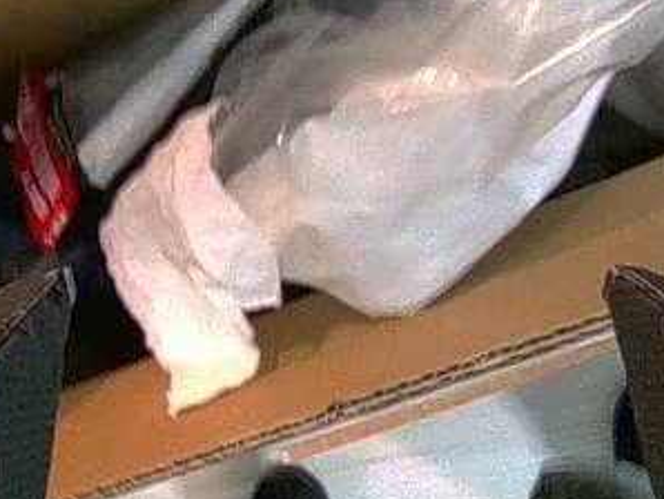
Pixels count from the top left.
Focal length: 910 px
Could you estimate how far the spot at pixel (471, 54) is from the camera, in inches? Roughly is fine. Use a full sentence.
Measured from the camera, the spot at pixel (471, 54) is 10in away.
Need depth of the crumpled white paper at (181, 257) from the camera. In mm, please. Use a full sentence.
In this image, the depth of the crumpled white paper at (181, 257) is roughly 313mm.
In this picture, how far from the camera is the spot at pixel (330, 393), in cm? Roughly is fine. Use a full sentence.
The spot at pixel (330, 393) lies at roughly 29cm from the camera.
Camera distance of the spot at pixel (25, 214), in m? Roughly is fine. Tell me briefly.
The spot at pixel (25, 214) is at a depth of 0.42m.
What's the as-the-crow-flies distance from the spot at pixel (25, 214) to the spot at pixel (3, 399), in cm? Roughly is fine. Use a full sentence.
Measured point to point, the spot at pixel (25, 214) and the spot at pixel (3, 399) are 35cm apart.
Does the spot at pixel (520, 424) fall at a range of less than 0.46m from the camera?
No
